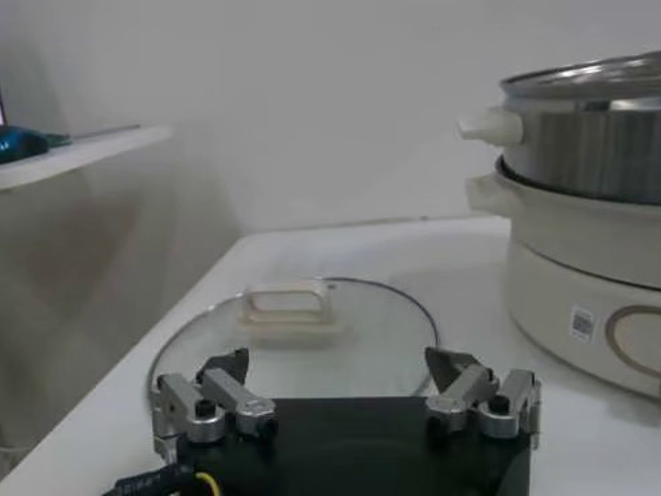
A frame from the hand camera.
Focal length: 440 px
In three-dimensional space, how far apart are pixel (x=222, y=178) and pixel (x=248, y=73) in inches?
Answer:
about 7.1in
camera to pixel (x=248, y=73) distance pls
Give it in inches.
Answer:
about 27.3in
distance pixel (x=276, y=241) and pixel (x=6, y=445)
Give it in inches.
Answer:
about 39.9in
